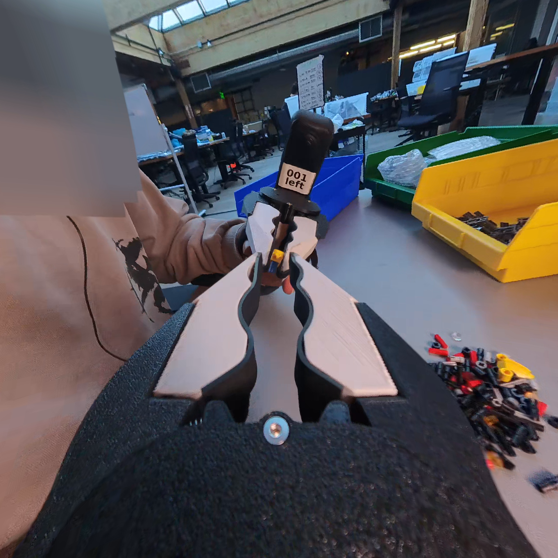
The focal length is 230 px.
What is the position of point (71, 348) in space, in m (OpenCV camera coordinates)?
(-0.183, 0.061, 0.206)

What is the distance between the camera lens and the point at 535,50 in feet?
6.604

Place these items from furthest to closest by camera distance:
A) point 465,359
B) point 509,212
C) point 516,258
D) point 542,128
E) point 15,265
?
1. point 542,128
2. point 509,212
3. point 516,258
4. point 465,359
5. point 15,265

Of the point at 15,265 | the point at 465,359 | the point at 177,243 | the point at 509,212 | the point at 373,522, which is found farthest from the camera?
the point at 509,212

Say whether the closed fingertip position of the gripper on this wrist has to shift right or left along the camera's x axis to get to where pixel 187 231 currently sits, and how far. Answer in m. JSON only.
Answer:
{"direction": "left", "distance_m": 0.152}

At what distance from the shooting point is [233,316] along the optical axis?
8.8cm

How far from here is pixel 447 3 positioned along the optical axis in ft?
15.803

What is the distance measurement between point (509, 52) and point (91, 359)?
24.890 ft

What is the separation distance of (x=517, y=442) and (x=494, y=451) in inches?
0.63

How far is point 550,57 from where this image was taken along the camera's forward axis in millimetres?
2117

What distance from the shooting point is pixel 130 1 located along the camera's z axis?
4014mm

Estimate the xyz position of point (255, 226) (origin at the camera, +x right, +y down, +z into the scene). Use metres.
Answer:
(-0.020, -0.043, 0.194)

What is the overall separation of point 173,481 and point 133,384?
0.030 meters

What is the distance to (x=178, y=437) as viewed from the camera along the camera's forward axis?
0.164 feet

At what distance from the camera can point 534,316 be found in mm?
241

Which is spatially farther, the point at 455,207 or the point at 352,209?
the point at 352,209

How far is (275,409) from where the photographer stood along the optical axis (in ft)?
0.719

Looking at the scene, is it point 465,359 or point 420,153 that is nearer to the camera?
point 465,359

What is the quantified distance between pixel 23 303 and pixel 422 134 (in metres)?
4.603

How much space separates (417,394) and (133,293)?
30.6 cm

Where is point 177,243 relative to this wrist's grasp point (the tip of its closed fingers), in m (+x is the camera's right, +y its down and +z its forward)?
(-0.166, -0.043, 0.231)

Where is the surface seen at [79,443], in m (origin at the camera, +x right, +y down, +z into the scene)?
(-0.045, 0.037, 0.053)

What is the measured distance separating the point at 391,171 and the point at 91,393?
0.607 m

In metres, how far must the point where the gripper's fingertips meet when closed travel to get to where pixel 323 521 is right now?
0.126

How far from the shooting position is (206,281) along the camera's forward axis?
41.3cm

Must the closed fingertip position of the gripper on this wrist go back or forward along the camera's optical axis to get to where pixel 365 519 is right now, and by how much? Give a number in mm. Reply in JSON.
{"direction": "back", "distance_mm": 113}

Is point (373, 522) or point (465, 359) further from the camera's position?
point (465, 359)
